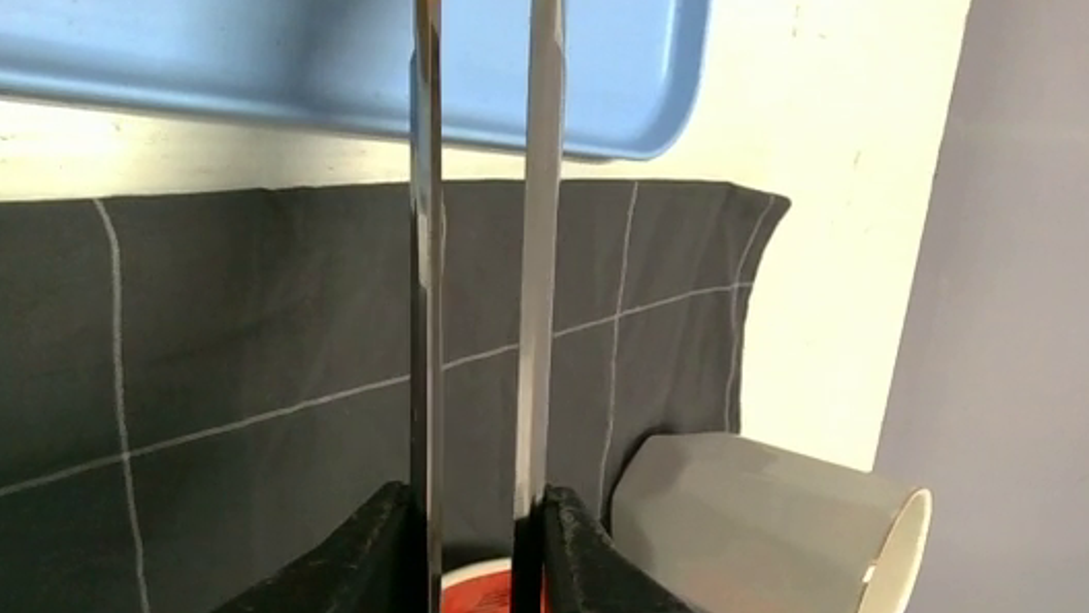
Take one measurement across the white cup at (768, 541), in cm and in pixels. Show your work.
Actual span ~ 13.0 cm
Edge pixels: (613, 498), (913, 582)
Span in the image = sqrt((913 - 613)**2 + (582 - 498)**2) = 312 px
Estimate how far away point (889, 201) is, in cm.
52.5
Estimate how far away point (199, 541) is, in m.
0.203
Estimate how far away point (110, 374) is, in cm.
17.4
